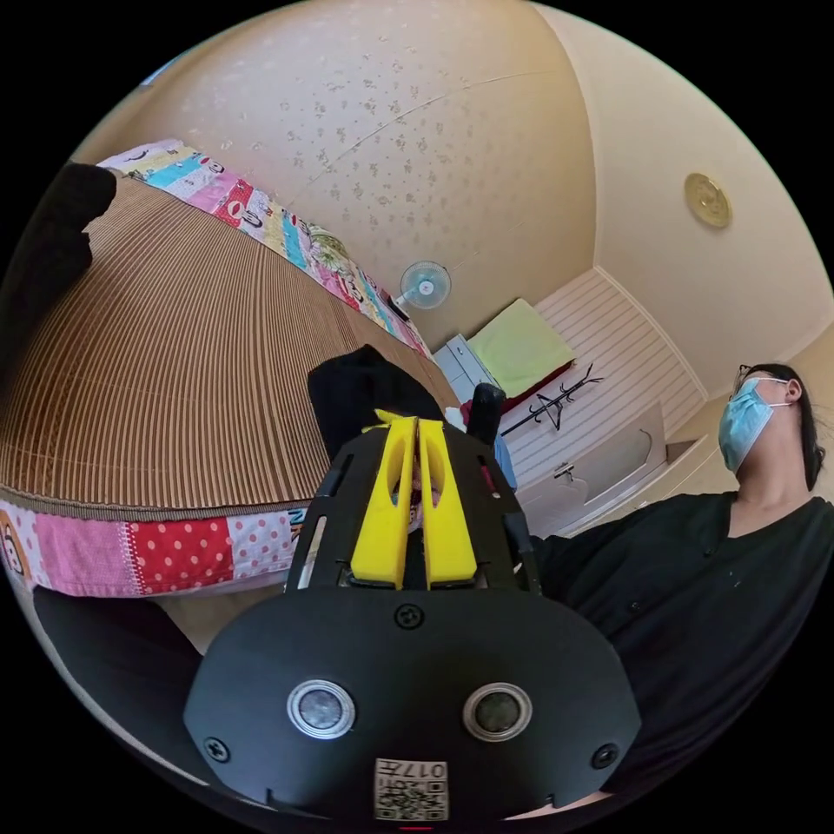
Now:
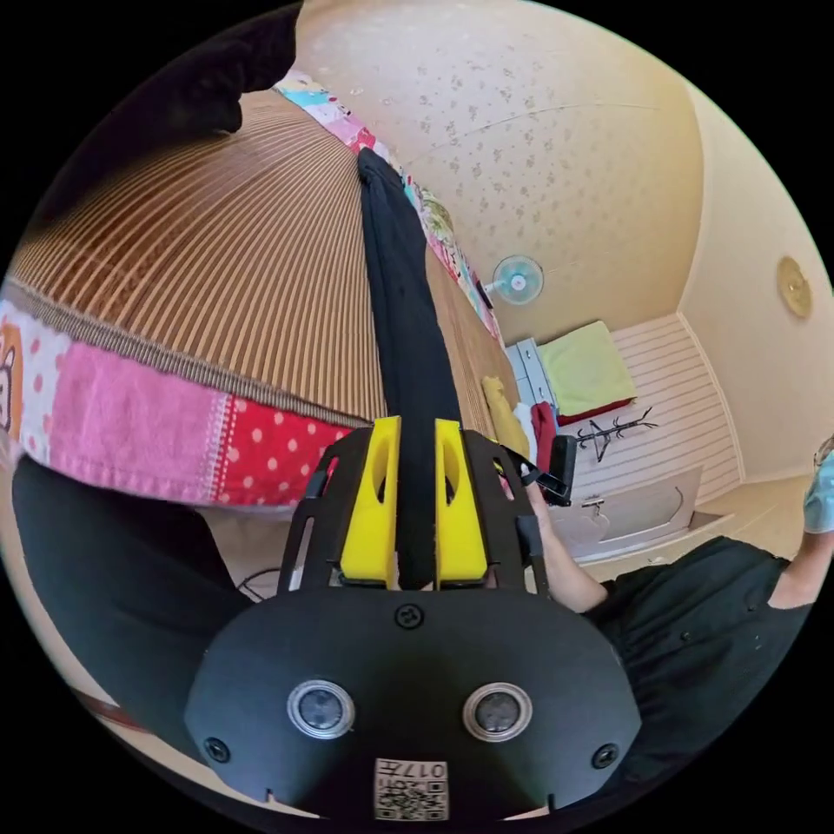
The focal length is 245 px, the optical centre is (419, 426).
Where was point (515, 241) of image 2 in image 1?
[413, 248]
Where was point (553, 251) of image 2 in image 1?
[453, 246]
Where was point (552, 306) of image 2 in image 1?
[469, 298]
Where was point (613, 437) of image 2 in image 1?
[564, 402]
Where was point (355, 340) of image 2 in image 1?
[215, 435]
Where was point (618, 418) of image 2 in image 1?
[564, 383]
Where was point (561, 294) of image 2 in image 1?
[474, 285]
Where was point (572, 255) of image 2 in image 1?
[473, 245]
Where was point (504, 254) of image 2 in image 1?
[406, 265]
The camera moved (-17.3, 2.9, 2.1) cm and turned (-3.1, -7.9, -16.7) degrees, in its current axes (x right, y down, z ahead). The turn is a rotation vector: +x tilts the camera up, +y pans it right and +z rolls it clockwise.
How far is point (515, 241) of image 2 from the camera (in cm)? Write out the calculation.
In image 1: (413, 248)
Lens distortion: too large to triangulate
Depth by eye ≈ 156.7 cm
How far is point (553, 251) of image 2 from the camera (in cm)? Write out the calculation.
In image 1: (453, 246)
Lens distortion: too large to triangulate
Depth by eye ≈ 161.1 cm
